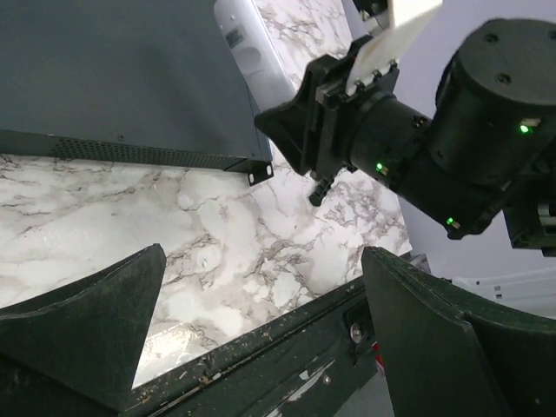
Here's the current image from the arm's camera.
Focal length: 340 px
**Taking depth into account, what's the distance between the spot at pixel (x=448, y=158) and the spot at pixel (x=339, y=311)?**
approximately 15.1 in

**Along the viewing direction, how far away is the spot at pixel (x=297, y=379)?**
approximately 16.7 in

**Next: depth of the spot at pixel (x=339, y=311) minus depth of the spot at pixel (x=463, y=128).**
approximately 14.1 in

**In terms of distance to the camera, which is greater: the spot at pixel (x=113, y=100) or the spot at pixel (x=471, y=403)?**
the spot at pixel (x=113, y=100)

**How far from the camera would you say the spot at pixel (x=448, y=158) is?**
approximately 7.3 in

**Give me the range from the camera to the spot at pixel (x=512, y=287).**
approximately 16.6 in

**The spot at pixel (x=512, y=287) is how far from the spot at pixel (x=113, y=100)?**
approximately 19.3 in

**The spot at pixel (x=463, y=128) and the spot at pixel (x=471, y=403): distance?**
approximately 5.3 in

